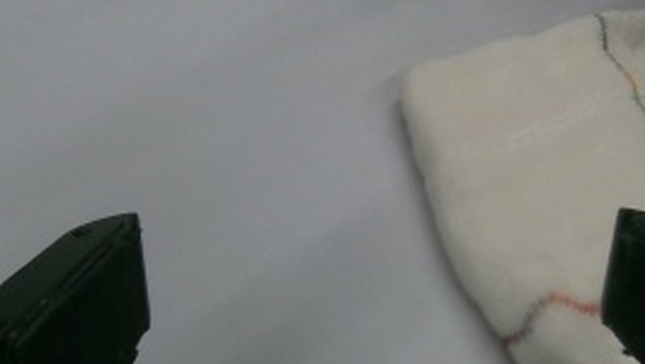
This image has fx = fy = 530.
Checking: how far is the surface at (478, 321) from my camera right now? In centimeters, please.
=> 16.9 centimetres
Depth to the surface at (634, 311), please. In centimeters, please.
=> 8.4 centimetres
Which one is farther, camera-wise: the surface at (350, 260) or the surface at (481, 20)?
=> the surface at (481, 20)
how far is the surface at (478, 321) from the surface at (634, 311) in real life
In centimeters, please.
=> 8.9 centimetres
